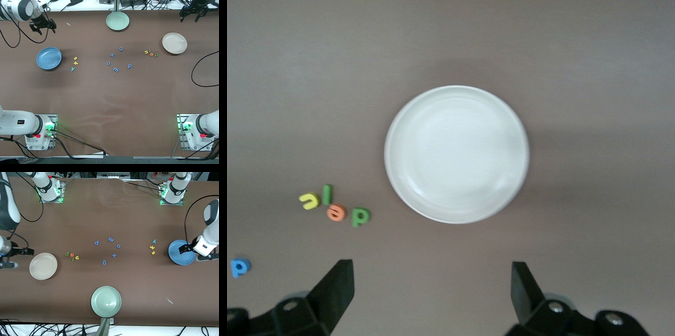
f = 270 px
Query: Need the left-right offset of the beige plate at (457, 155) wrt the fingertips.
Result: right 0.020 meters
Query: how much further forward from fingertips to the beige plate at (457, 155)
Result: 0.242 meters
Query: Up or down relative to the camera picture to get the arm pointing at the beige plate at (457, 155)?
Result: up
